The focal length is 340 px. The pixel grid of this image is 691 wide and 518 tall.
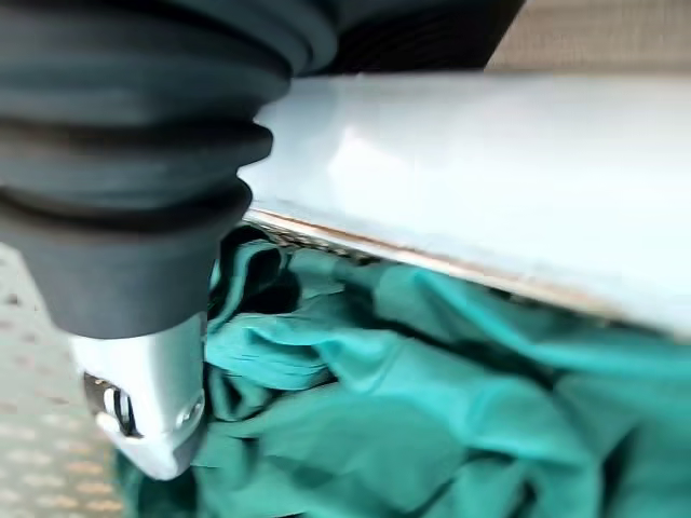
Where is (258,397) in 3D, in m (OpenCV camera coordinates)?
(-0.031, 0.055, 0.152)

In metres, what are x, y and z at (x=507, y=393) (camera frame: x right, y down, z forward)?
(0.052, 0.035, 0.098)

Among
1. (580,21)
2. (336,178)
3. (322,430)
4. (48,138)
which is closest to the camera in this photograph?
(48,138)

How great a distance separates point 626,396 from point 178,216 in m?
0.118

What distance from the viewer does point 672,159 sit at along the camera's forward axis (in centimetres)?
7.0

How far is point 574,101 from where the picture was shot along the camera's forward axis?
0.244 ft

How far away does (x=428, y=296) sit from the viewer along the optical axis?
4.35 inches

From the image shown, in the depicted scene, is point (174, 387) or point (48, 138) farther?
point (174, 387)

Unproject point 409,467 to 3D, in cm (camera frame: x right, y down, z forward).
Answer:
(3.1, 7.3, 12.8)

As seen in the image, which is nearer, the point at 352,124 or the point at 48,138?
the point at 48,138

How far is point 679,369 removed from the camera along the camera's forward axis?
0.079 metres

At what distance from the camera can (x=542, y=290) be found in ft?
0.292

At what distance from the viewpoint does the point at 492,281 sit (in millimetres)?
95

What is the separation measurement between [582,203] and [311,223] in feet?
0.243

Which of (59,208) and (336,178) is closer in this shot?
(59,208)

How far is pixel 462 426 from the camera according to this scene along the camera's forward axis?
104 millimetres

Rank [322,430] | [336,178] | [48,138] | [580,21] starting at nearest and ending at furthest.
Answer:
[48,138] < [336,178] < [322,430] < [580,21]

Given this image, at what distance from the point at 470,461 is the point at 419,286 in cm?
6.0

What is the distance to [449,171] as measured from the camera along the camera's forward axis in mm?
92

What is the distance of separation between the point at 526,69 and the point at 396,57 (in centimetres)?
4.0

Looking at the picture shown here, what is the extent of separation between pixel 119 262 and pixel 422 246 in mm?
77

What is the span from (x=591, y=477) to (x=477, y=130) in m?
0.098

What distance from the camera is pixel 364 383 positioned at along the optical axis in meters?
0.116
